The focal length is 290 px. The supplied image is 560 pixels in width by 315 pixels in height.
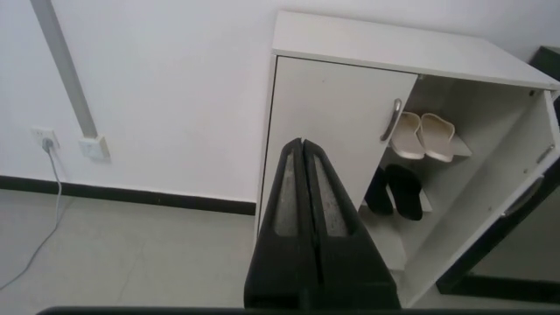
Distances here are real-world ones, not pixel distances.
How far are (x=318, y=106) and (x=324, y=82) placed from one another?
0.138 feet

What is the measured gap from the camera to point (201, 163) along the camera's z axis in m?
0.906

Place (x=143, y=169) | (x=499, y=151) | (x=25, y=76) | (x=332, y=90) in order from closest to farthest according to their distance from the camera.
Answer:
(x=332, y=90) < (x=499, y=151) < (x=25, y=76) < (x=143, y=169)

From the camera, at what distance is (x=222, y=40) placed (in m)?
0.669

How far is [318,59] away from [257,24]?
0.289 meters

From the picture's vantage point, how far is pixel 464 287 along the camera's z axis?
0.882 meters

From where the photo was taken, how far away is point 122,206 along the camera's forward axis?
3.319 feet

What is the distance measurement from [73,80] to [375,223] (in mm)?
956

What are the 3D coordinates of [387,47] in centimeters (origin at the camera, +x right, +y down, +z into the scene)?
(18.7, -19.4, 48.9)

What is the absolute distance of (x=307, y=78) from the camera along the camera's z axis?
441mm

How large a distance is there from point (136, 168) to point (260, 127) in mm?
442

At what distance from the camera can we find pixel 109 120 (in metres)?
0.812

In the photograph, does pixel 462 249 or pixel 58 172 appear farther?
pixel 58 172

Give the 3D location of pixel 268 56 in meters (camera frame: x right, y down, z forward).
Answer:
(-0.024, -0.248, 0.681)

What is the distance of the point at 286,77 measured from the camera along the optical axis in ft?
1.437

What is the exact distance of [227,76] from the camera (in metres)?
0.722

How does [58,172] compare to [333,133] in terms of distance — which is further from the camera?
[58,172]
